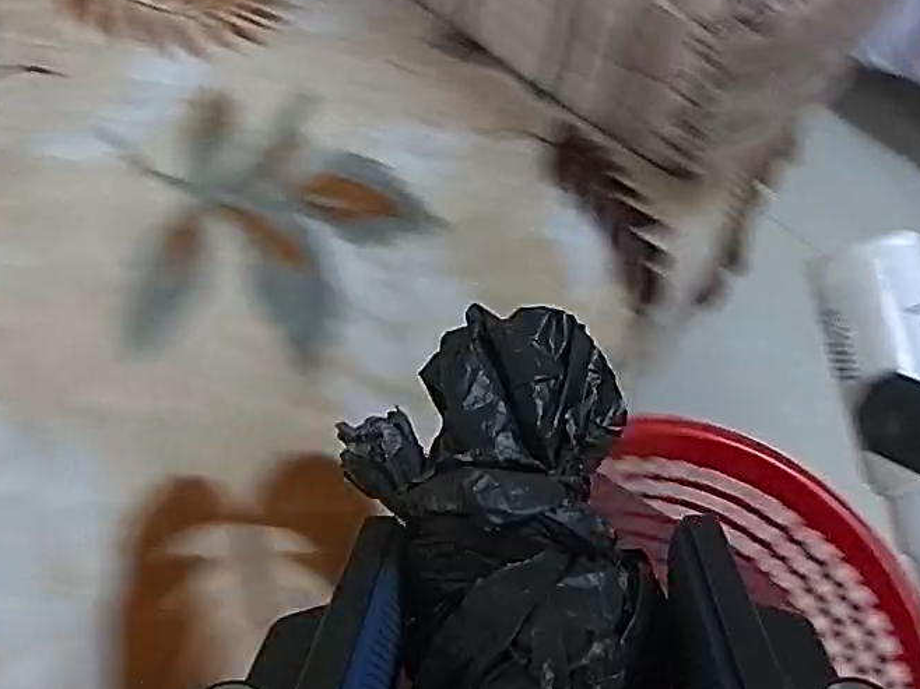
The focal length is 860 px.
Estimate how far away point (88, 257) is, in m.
0.29
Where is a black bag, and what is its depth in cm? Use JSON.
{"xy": [541, 664], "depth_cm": 9.5}
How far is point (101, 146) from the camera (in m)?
0.33
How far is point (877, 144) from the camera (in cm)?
186.6
